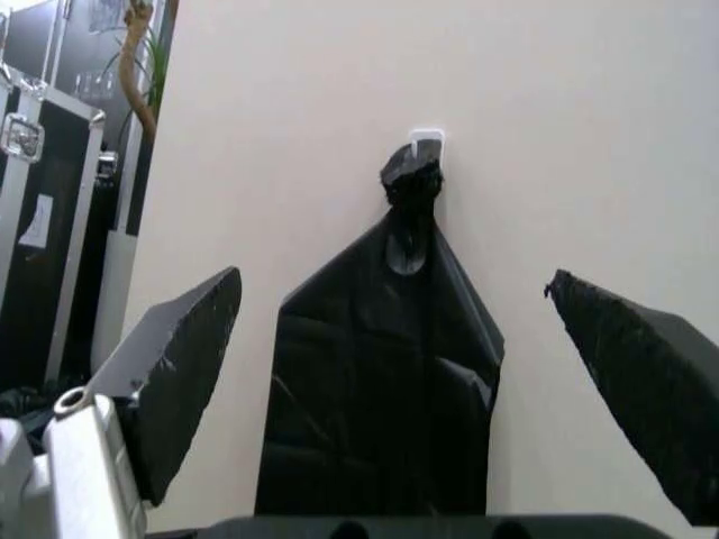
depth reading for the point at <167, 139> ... 74 cm
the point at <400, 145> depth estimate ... 49 cm
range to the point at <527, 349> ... 39 cm
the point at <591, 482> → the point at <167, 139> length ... 81 cm
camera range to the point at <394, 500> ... 41 cm
